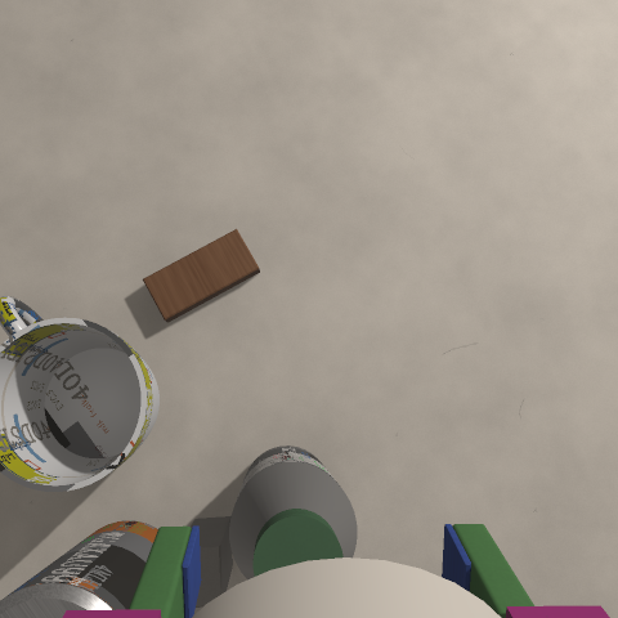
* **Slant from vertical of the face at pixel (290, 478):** 24 deg
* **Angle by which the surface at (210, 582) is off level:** 0 deg
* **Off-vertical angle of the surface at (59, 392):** 90 deg
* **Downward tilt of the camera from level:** 80 deg
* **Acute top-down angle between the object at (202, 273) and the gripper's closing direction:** 29 deg
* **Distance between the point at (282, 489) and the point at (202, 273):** 6.4 in
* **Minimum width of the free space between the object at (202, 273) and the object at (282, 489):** 3.8 in
